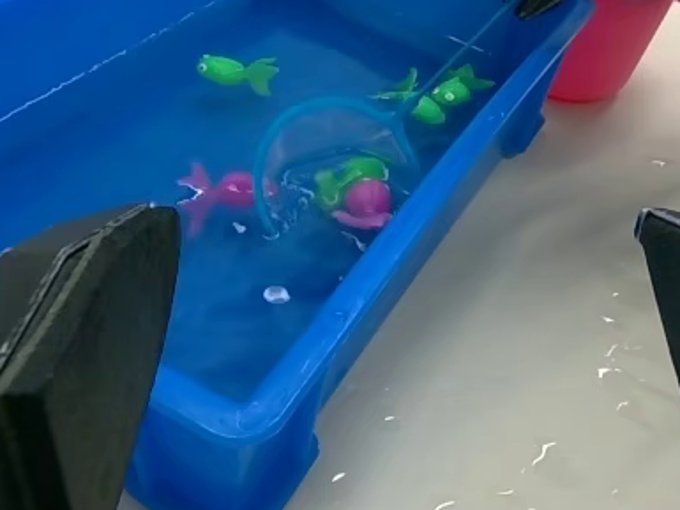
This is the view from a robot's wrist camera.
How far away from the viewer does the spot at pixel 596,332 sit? 29.5 cm
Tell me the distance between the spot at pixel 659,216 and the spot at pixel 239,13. 33.8 cm
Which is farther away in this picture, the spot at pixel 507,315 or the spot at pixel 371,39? the spot at pixel 371,39
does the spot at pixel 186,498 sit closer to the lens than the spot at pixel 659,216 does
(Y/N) N
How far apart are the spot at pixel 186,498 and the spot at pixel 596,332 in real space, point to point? 17.8 cm
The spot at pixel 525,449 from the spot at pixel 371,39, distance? 26.4 cm
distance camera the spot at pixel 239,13 38.8 cm
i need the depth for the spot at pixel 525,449 25.5 cm
